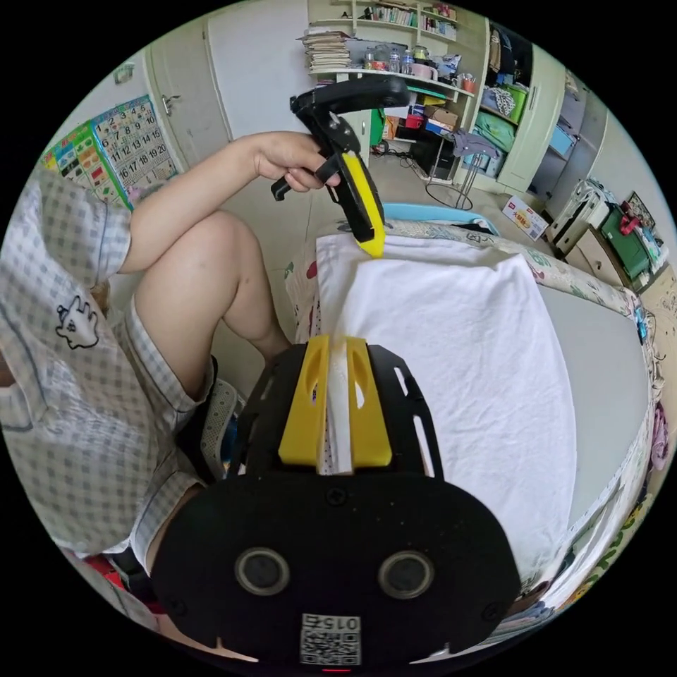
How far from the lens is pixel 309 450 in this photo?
0.060 m

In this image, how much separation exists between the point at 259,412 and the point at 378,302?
18.1cm

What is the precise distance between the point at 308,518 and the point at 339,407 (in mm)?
135

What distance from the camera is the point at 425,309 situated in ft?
0.726

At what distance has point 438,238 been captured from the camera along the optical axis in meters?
0.275

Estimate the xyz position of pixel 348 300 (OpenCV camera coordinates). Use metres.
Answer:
(0.010, -0.046, 0.218)

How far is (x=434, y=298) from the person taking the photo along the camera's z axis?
22.4 centimetres

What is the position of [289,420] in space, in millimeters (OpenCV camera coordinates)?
(-19, 29, 70)

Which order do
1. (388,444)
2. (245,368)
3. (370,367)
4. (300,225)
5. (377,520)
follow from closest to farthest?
(377,520)
(388,444)
(370,367)
(245,368)
(300,225)

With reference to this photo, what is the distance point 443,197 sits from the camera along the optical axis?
1.245 metres

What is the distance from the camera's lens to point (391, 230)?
0.911ft

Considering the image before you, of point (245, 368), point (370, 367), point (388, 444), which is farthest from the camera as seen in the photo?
point (245, 368)

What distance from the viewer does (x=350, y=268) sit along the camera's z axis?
240 mm

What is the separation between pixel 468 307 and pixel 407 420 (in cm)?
21.9

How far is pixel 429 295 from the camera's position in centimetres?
22.5

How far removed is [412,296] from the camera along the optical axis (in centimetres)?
22.4

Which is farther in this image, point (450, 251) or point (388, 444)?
point (450, 251)

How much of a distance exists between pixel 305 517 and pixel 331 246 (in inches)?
11.23

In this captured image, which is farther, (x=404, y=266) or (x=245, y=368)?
(x=245, y=368)

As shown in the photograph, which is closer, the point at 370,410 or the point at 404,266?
the point at 370,410

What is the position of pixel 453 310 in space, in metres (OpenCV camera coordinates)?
(0.142, -0.039, 0.222)

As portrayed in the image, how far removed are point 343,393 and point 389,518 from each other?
0.461 feet

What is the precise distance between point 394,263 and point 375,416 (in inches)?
8.41
